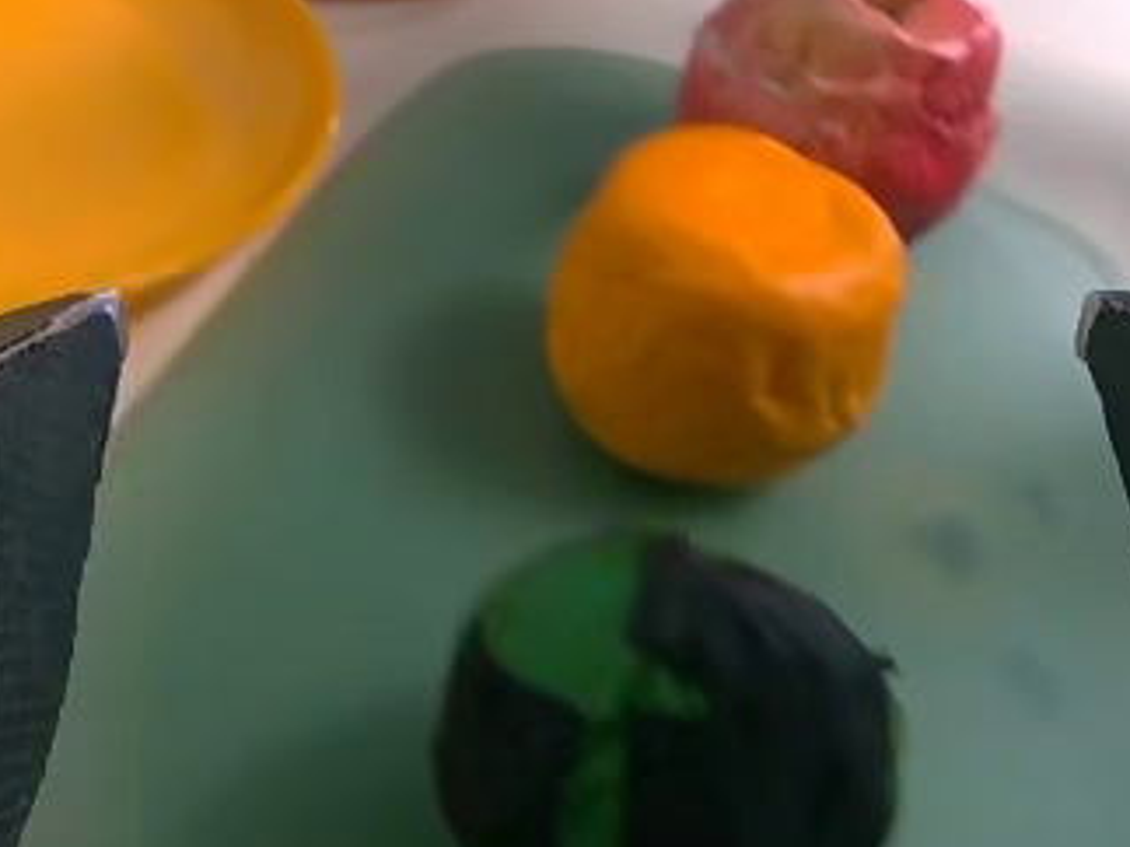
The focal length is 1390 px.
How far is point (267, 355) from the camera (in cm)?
28.4
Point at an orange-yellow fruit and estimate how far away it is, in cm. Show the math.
Location: (732, 285)
Opposite edges: (661, 473), (789, 151)
Apparent size = √((789 − 661)² + (473 − 151)²) = 347 px
Real size ≈ 6.7 cm
Depth = focal length × real size ÷ apparent size = 1390 × 6.7 ÷ 347 = 26.8 cm
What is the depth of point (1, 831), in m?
0.076
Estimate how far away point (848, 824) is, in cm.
16.8
